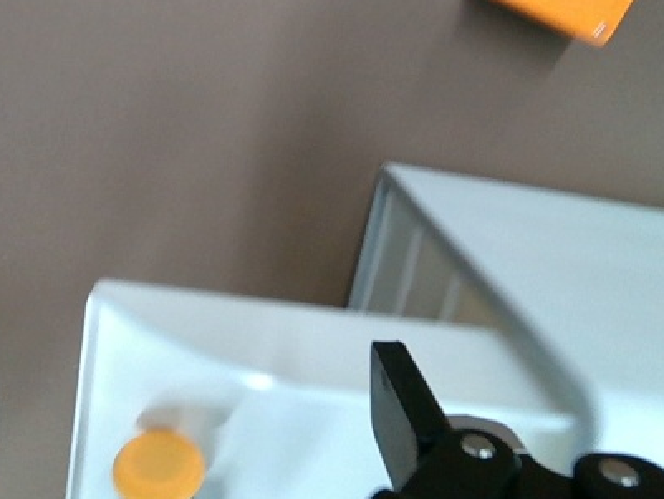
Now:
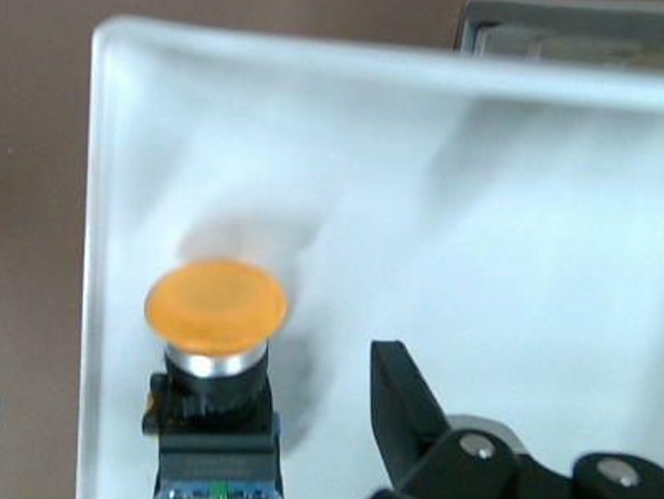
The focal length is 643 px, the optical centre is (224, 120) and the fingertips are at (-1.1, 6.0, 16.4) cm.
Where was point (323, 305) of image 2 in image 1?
[235, 457]
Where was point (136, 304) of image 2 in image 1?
[107, 459]
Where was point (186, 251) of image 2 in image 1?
[141, 423]
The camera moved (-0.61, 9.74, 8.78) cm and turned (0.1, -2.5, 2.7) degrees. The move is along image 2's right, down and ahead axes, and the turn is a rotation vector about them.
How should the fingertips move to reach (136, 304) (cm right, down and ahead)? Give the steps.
Match in image 1: (107, 459)
Lens distortion: small
With the camera's turn undone = (107, 459) rotated by (-0.1, 2.5, -2.7) degrees = (152, 463)
Disparity in y = 463 − 304 = 159 px
Pixels from centre = 463 − 120 = 343 px
Depth = (focal length × move down − pixels from centre × move ahead) / disparity = (643 × 9.74 − 343 × 8.78) / 159 = (6262.82 − 3011.54) / 159 = 3251.28 / 159 = 20.4 cm
Right of the camera = (x − centre x) × depth / focal length = (136 − 224) × 20.4 / 643 = -2.8 cm
Down from the camera = (y − centre y) × depth / focal length = (304 − 120) × 20.4 / 643 = 5.8 cm
From the fingertips = (right, down, depth) − fingertips = (-2.8, 5.8, 20.4) − (-1.1, 6.0, 16.4) = (-1.7, -0.2, 4.0) cm
Would the fingertips close on that exact spot? no
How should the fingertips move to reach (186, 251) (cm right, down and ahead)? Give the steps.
Match in image 1: (141, 423)
Lens distortion: small
With the camera's turn undone = (141, 423) rotated by (-0.1, 2.5, -2.7) degrees = (184, 426)
Disparity in y = 426 − 251 = 175 px
Pixels from centre = 426 − 120 = 306 px
Depth = (focal length × move down − pixels from centre × move ahead) / disparity = (643 × 9.74 − 306 × 8.78) / 175 = (6262.82 − 2686.68) / 175 = 3576.14 / 175 = 20.4 cm
Right of the camera = (x − centre x) × depth / focal length = (186 − 224) × 20.4 / 643 = -1.2 cm
Down from the camera = (y − centre y) × depth / focal length = (251 − 120) × 20.4 / 643 = 4.2 cm
From the fingertips = (right, down, depth) − fingertips = (-1.2, 4.2, 20.4) − (-1.1, 6.0, 16.4) = (-0.1, -1.8, 4.0) cm
Would the fingertips close on that exact spot? no
